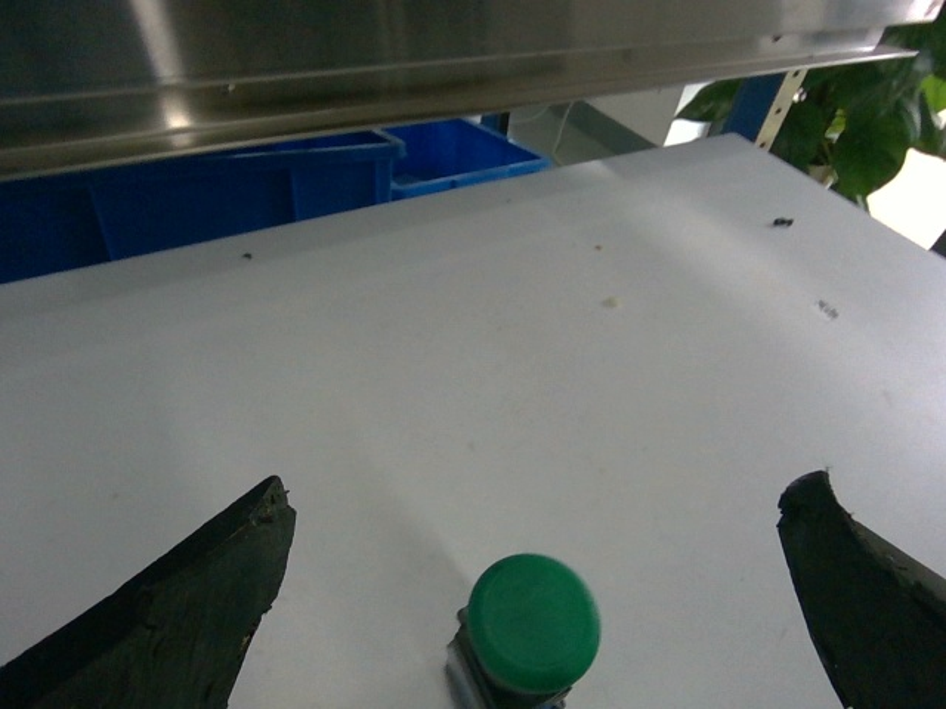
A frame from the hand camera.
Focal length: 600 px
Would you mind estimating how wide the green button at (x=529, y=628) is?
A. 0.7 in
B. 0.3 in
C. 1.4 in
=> C.
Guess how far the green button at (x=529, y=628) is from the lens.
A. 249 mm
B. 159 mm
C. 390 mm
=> B.
